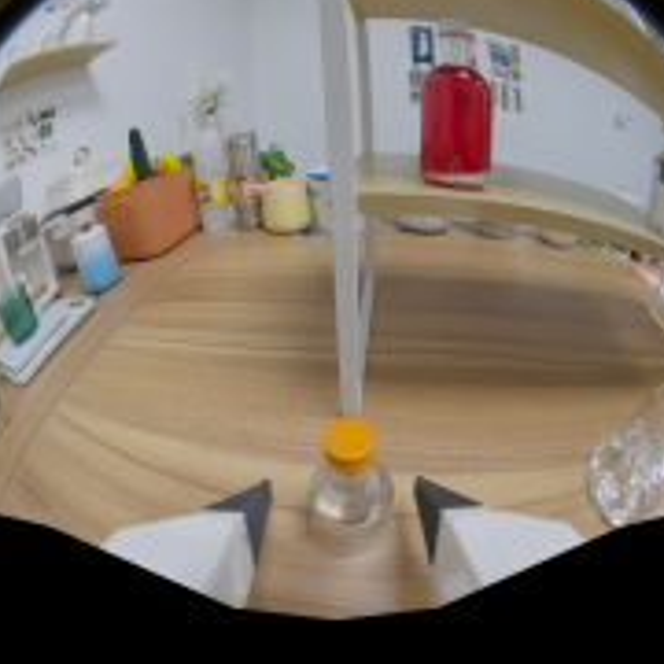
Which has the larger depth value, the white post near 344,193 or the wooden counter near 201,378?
wooden counter
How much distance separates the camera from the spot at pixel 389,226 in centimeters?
56.9
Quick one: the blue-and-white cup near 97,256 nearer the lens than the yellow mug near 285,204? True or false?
True
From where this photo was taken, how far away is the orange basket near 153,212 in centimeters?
47.9
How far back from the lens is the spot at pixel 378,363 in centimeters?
27.8
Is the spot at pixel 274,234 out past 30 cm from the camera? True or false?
True
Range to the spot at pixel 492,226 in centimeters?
51.9
